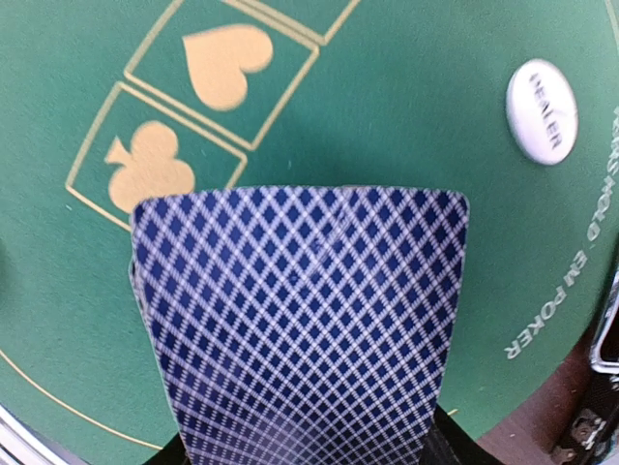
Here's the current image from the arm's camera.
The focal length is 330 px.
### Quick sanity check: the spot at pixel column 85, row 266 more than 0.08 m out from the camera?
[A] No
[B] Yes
B

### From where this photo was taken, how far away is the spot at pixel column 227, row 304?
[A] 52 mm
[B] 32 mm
A

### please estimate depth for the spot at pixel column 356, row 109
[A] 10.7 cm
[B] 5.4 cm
A

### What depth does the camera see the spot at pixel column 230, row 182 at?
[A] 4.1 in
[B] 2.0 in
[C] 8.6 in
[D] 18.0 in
A

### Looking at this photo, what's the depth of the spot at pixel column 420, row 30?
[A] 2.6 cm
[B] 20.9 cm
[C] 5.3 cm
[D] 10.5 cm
D

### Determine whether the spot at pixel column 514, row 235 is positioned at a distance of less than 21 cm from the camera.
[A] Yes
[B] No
A

